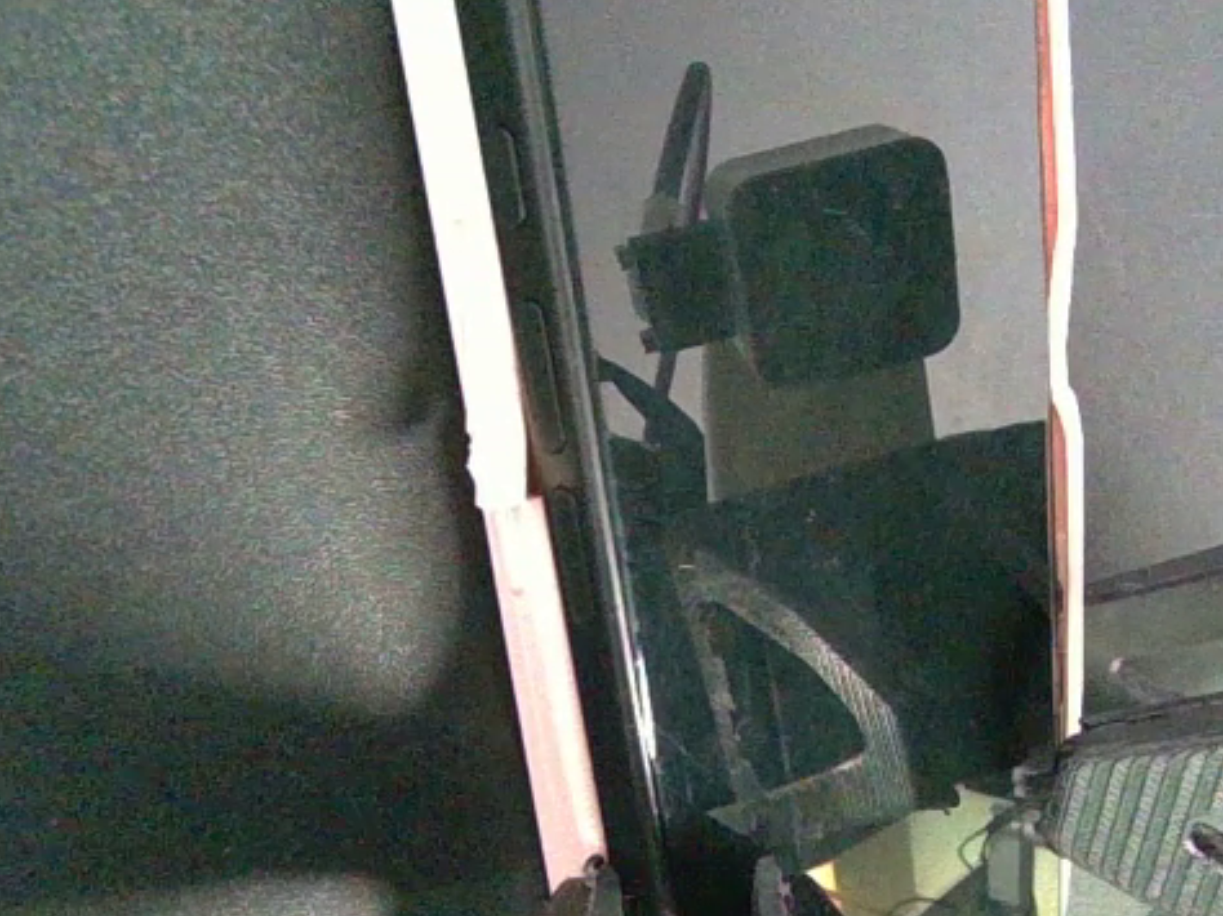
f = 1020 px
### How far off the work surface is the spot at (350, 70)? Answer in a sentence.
It's 0.0 centimetres up.

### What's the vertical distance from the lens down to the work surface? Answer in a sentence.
It's 8.2 centimetres up.

